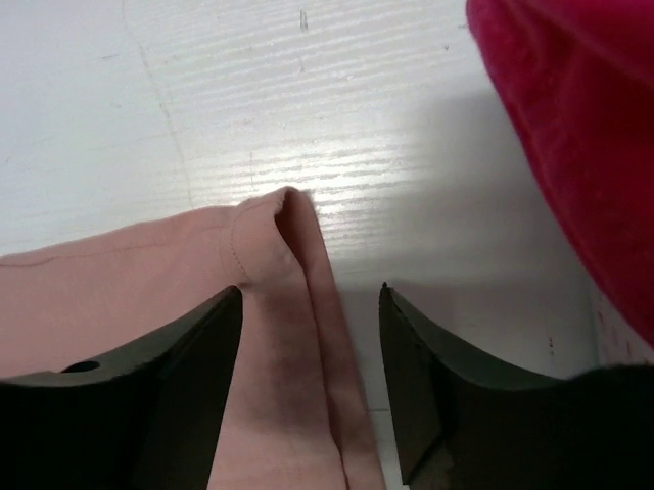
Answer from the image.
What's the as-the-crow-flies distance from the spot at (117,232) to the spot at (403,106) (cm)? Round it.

14 centimetres.

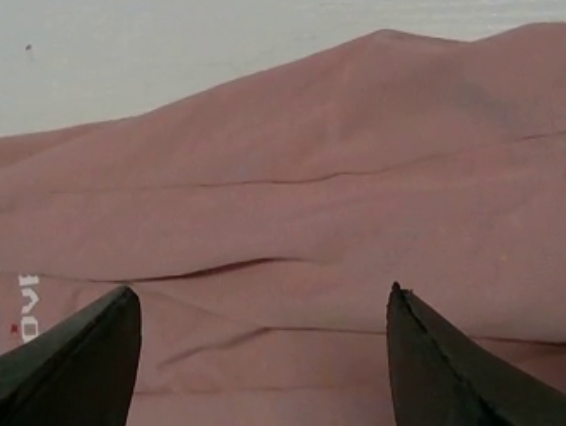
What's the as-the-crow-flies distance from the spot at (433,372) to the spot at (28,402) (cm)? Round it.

6 centimetres.

